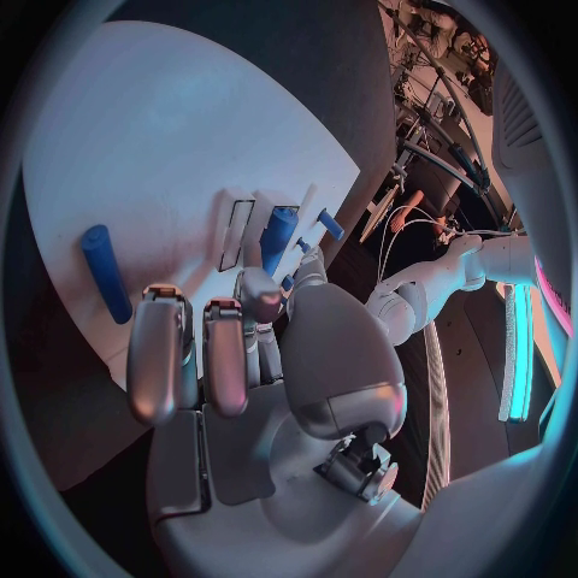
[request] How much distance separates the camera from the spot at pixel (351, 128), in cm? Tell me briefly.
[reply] The spot at pixel (351, 128) sits 15.6 centimeters from the camera.
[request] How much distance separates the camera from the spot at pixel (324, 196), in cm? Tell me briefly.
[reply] The spot at pixel (324, 196) sits 21.8 centimeters from the camera.
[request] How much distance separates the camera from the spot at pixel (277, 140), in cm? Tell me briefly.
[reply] The spot at pixel (277, 140) sits 10.1 centimeters from the camera.
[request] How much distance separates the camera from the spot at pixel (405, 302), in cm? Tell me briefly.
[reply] The spot at pixel (405, 302) sits 24.9 centimeters from the camera.
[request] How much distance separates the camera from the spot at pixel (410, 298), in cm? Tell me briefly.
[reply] The spot at pixel (410, 298) sits 26.4 centimeters from the camera.
